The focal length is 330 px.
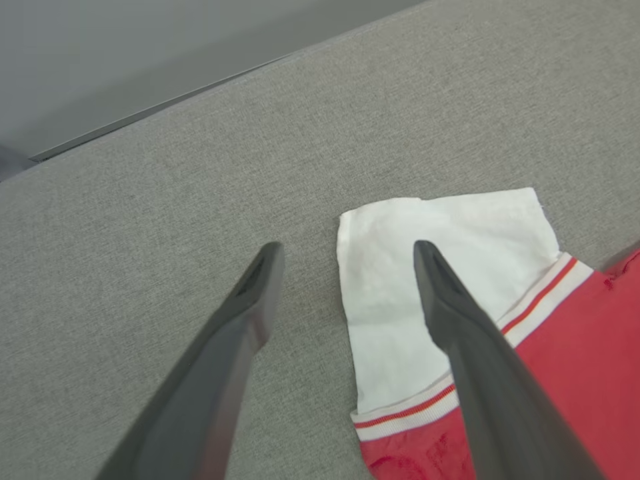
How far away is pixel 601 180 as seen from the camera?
203 millimetres

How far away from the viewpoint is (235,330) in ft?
0.243

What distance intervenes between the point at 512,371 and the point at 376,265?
0.129 meters

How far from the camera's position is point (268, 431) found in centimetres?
18.1

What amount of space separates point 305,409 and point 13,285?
0.616 ft

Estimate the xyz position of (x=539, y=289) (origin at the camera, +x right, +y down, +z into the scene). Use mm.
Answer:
(131, 29, 187)

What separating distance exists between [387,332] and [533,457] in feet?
0.449

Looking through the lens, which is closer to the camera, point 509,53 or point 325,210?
point 325,210

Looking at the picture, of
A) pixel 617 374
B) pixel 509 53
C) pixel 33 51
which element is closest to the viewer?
pixel 617 374

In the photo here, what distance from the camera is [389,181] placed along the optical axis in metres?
0.202

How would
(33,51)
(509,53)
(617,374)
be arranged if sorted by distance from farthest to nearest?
(33,51) > (509,53) > (617,374)

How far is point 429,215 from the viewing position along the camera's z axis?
19.2 cm

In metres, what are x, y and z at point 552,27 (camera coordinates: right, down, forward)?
(0.180, -0.164, 0.230)

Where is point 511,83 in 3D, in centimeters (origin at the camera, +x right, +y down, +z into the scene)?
(13.5, -11.2, 21.7)

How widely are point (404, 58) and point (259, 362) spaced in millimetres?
223

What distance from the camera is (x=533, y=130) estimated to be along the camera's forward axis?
209 millimetres

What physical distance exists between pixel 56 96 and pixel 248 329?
0.522m

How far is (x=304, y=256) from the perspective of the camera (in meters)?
0.194

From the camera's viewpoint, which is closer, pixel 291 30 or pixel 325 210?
pixel 325 210

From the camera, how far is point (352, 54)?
0.734 ft

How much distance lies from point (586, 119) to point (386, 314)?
0.646ft

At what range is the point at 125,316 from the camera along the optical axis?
0.190 metres

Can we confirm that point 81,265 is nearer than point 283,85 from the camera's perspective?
Yes
